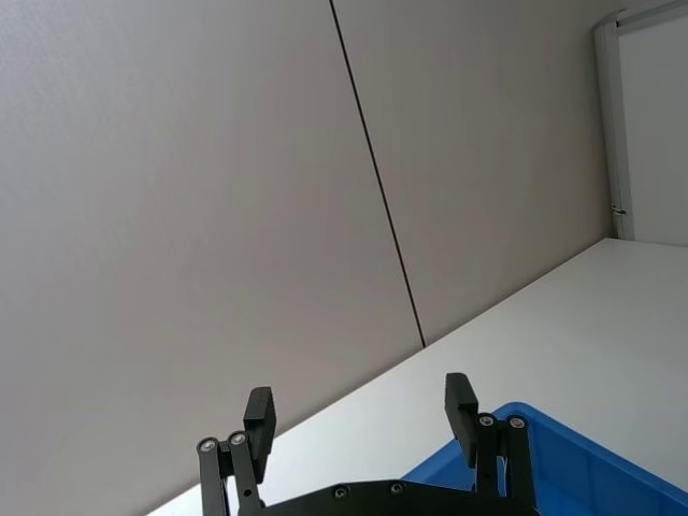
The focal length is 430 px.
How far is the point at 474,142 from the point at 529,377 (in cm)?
32.0

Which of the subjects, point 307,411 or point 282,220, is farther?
point 307,411

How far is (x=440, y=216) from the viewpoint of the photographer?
1.930 feet

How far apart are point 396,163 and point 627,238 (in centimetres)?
46.1

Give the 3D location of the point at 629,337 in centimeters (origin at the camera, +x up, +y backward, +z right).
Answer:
(-10.2, -50.0, 33.8)

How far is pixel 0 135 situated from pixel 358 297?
0.40 metres

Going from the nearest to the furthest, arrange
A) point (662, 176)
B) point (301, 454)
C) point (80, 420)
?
1. point (80, 420)
2. point (301, 454)
3. point (662, 176)

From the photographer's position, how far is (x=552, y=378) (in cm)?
47.4

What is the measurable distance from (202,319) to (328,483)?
0.700ft

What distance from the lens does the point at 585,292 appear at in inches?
24.21

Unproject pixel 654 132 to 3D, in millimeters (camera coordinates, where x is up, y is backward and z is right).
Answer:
(177, -622, 458)

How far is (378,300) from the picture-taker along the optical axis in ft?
1.84

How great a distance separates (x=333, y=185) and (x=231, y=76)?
16.2 centimetres

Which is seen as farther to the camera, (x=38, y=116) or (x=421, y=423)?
(x=421, y=423)

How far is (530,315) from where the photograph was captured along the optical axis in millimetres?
602

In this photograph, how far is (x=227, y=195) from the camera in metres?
0.45

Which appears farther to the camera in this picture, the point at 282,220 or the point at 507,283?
the point at 507,283

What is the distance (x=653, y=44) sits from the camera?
0.58 meters

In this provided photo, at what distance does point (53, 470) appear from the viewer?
0.41 meters

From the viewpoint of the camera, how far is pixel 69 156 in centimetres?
38.3

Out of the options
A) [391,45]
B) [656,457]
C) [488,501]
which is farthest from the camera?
[391,45]

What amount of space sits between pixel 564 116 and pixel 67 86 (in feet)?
2.19

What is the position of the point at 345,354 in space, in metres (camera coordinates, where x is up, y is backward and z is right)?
(-0.133, -0.549, 0.000)
